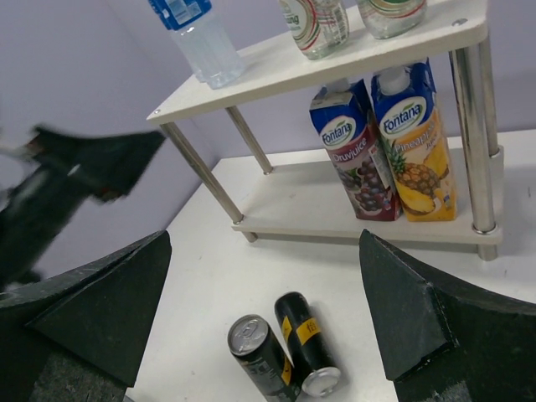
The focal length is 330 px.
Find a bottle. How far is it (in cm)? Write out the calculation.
Location: (316, 23)
Opposite edges: (290, 29), (348, 29)
Size in pixels = 348 - 290 = 58 px
Physical size ≈ 6.7 cm
Depth = focal length · physical size / size in pixels = 330 · 6.7 / 58 = 38.1 cm
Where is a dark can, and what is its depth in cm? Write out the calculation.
Location: (254, 343)
Opposite edges: (247, 372), (283, 350)
Size in pixels = √((283 - 247)² + (372 - 350)²) = 42 px
Physical size ≈ 5.1 cm
Depth = focal length · physical size / size in pixels = 330 · 5.1 / 42 = 40.1 cm
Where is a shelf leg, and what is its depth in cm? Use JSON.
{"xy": [257, 155], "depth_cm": 77.7}
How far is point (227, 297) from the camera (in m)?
0.67
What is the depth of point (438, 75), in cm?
62.6
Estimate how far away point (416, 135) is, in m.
0.39
